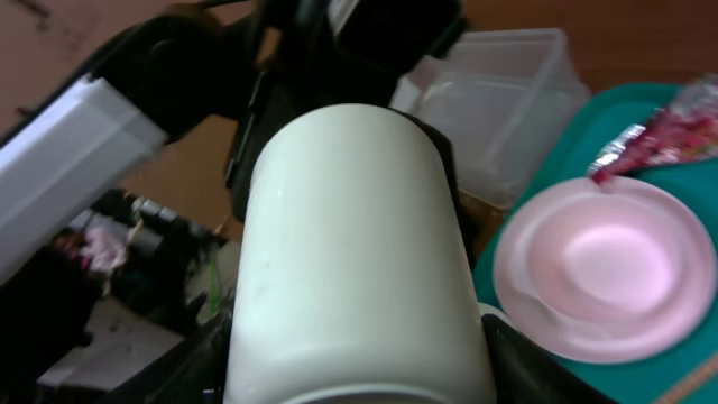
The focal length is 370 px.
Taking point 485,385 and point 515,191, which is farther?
point 515,191

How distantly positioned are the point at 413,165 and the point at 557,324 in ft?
1.06

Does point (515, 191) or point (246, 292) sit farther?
point (515, 191)

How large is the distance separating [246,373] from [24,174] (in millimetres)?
222

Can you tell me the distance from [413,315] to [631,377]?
13.34 inches

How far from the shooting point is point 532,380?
6.5cm

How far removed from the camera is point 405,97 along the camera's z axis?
2.212ft

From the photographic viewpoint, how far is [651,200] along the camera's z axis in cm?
33.2

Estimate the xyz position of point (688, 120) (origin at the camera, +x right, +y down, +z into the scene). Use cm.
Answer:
(31.0, -7.5, 33.7)

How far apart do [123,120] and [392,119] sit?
0.17 meters

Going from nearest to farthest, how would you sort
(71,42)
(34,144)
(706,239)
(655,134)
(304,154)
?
(304,154) → (34,144) → (706,239) → (655,134) → (71,42)

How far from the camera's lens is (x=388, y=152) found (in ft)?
0.33

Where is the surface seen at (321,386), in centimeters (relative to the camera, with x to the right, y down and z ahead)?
(-0.6, 3.4, 6.6)

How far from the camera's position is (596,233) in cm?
36.5

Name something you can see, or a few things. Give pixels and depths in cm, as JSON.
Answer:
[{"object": "plate", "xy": [607, 264], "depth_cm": 34.5}, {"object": "cup", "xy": [349, 258], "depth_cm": 7.9}]

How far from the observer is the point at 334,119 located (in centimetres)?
10.8

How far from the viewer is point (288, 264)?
0.264 feet

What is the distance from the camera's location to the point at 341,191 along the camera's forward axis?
9.0 cm
